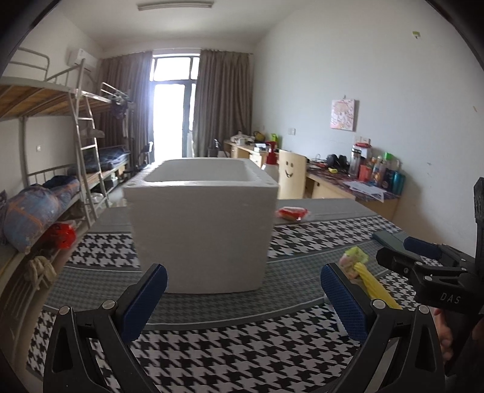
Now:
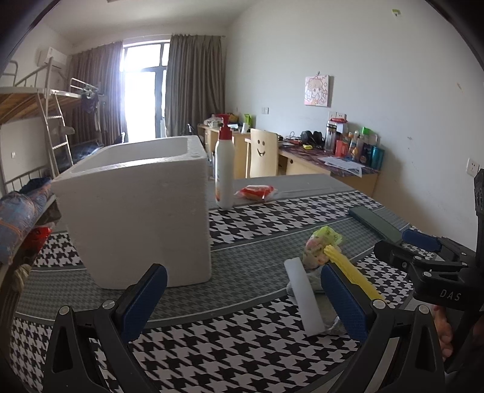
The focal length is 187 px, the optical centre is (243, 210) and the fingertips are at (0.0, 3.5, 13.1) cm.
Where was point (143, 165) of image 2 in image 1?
[228, 186]
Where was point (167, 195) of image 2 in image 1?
[244, 213]
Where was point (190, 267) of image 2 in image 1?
[246, 276]
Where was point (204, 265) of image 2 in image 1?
[259, 275]
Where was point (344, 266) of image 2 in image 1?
[368, 280]
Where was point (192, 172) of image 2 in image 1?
[268, 197]
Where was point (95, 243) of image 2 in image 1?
[163, 249]
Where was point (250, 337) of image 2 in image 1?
[278, 341]
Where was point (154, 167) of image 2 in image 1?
[238, 190]
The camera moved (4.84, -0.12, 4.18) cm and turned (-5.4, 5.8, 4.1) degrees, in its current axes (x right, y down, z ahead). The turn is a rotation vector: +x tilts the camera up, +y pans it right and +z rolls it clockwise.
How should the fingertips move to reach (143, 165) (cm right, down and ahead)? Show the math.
In image 1: (228, 186)
Lens distortion: too large to triangulate
Estimated depth: about 13.6 cm
Right of the camera: about -8.3 cm
Down from the camera: about -3.8 cm
From the fingertips = (right, down, depth) - fingertips = (-8.3, -3.8, 13.6) - (0.0, 3.5, 13.1) = (-8.3, -7.3, 0.5) cm
Between the fingers? no
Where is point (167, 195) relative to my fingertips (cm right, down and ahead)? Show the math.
In image 1: (244, 213)
Lens distortion: too large to triangulate
Estimated depth: about 15.6 cm
Right of the camera: about -6.7 cm
Down from the camera: about -1.4 cm
From the fingertips = (right, down, depth) - fingertips = (-6.7, -1.4, 15.6) - (0.0, 3.5, 13.1) = (-6.7, -4.9, 2.5) cm
Between the fingers? no
